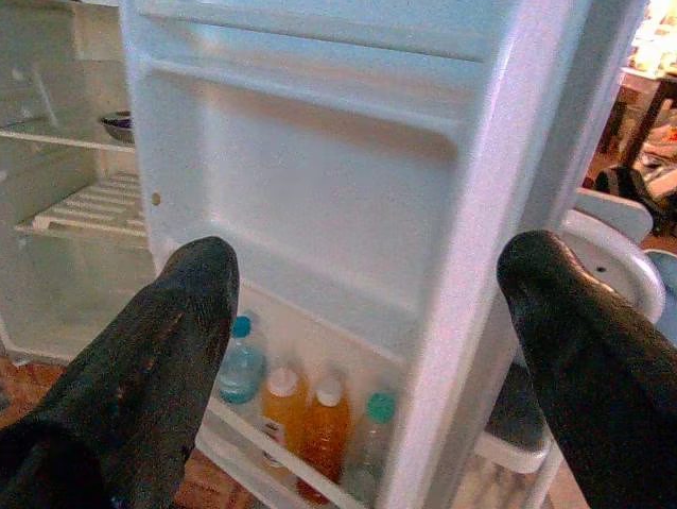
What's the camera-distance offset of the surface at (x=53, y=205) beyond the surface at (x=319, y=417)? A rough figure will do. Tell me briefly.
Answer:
Roughly 32 cm.
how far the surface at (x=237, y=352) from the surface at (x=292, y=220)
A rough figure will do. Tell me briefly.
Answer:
It comes to 22 cm.
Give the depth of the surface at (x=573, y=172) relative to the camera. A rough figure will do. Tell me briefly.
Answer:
27 cm from the camera.
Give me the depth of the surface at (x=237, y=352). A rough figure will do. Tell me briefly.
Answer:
It's roughly 56 cm from the lens.
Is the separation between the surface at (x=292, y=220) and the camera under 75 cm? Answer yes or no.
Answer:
Yes
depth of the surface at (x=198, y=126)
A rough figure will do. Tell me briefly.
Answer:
I'd say 45 cm.
